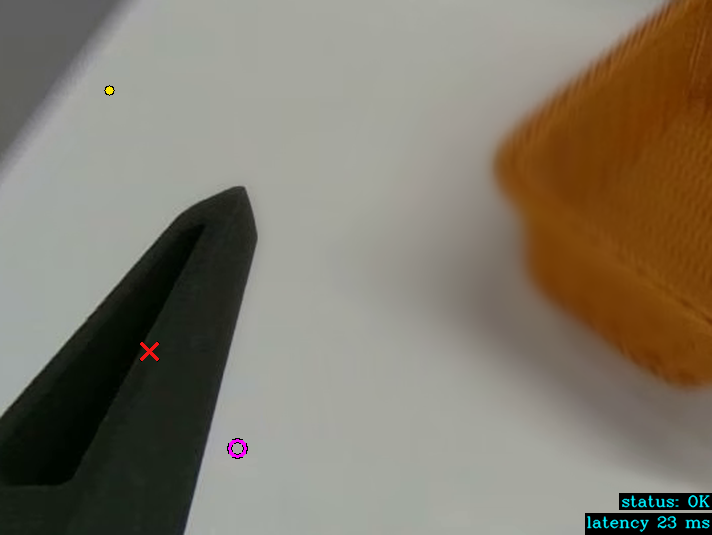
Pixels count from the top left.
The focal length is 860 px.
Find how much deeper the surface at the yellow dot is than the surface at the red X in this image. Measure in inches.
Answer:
17.1 inches behind.
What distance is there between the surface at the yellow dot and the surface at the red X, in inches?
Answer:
Around 18.2 inches.
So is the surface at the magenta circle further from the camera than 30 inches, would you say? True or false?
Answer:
False
